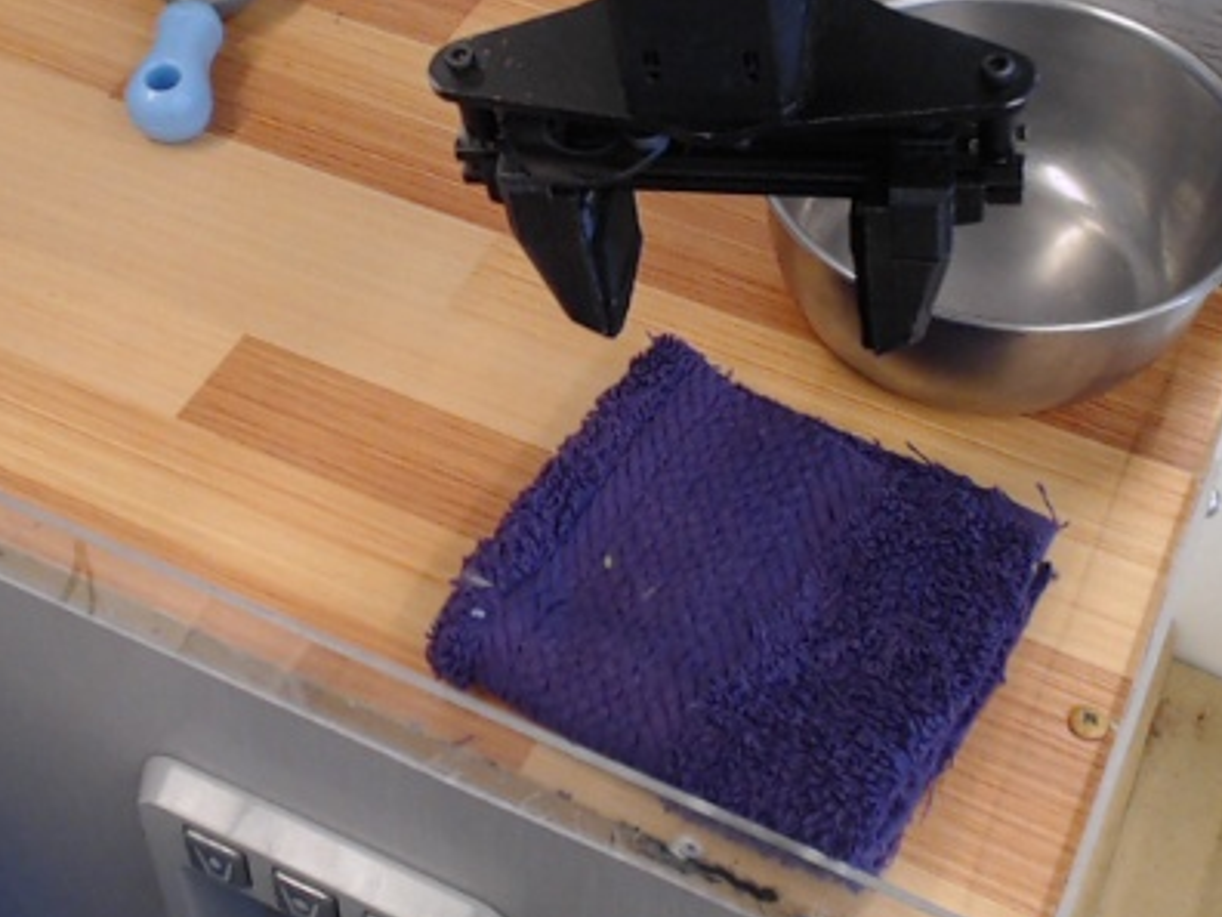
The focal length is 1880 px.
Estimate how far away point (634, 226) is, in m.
0.375
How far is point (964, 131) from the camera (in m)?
0.323
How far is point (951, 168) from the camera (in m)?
0.313
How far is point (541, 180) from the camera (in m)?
0.330
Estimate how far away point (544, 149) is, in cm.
33.2
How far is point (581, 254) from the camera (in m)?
0.344
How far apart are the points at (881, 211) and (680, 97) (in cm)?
4.0
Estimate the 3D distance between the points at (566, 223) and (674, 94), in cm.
4.0
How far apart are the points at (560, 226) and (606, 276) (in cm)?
2.1
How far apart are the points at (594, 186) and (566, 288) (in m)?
0.028
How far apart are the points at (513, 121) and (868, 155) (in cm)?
6.2
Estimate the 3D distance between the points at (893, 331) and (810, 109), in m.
0.057
